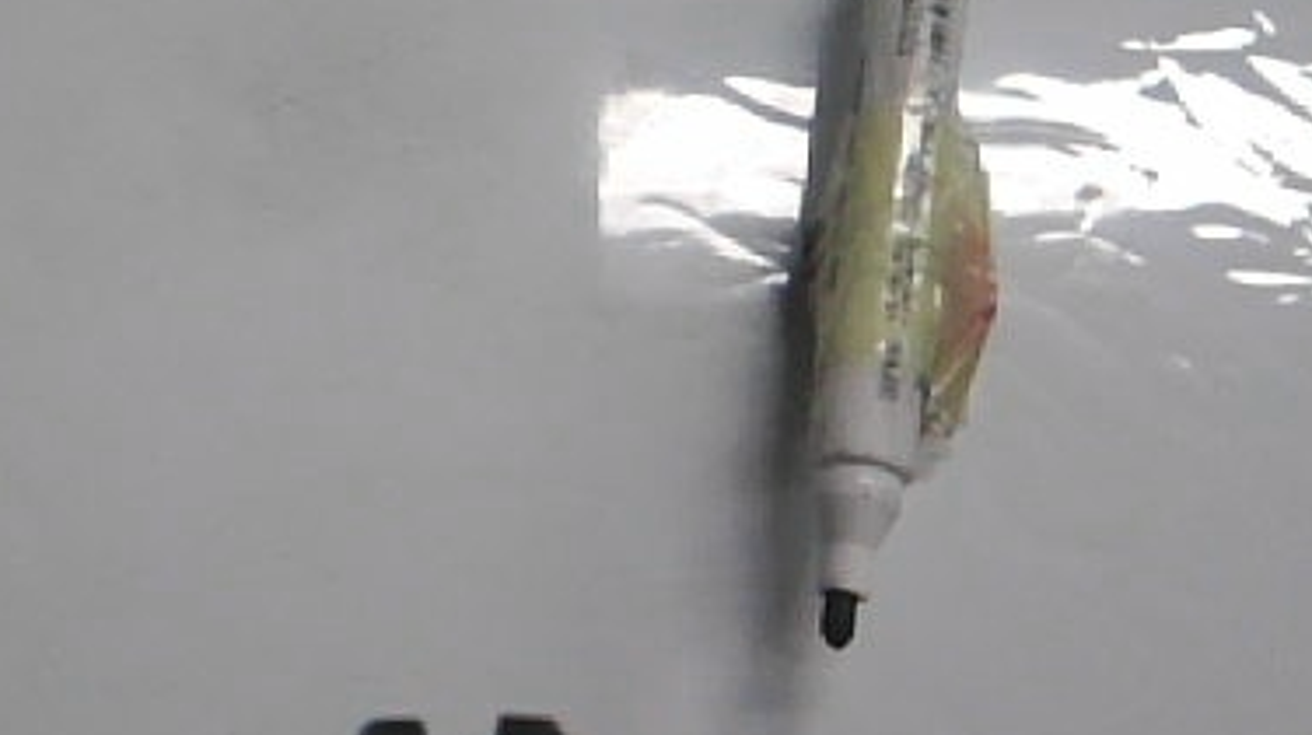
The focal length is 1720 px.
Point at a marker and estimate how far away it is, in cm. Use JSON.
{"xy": [897, 232], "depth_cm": 25.5}
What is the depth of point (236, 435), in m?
0.268
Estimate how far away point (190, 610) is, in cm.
25.7
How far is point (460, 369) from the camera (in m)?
0.274
